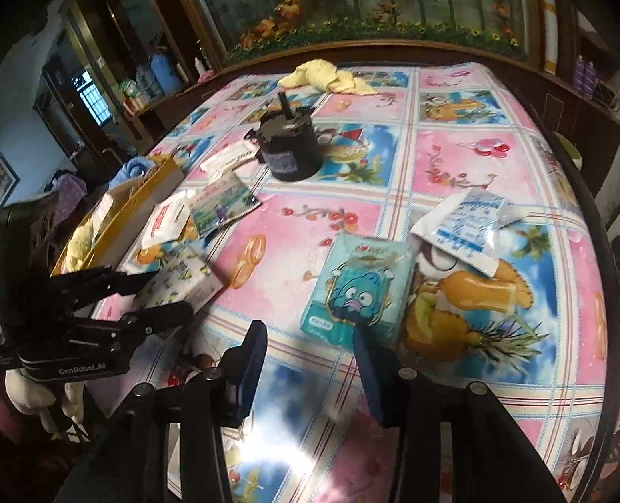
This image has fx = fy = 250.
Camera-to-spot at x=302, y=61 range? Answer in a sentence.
Its depth is about 102.7 cm.
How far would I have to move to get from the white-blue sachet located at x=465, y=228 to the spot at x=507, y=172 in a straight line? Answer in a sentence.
They're about 11.5 cm apart.
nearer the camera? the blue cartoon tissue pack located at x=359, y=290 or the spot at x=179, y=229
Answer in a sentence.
It's the blue cartoon tissue pack located at x=359, y=290.
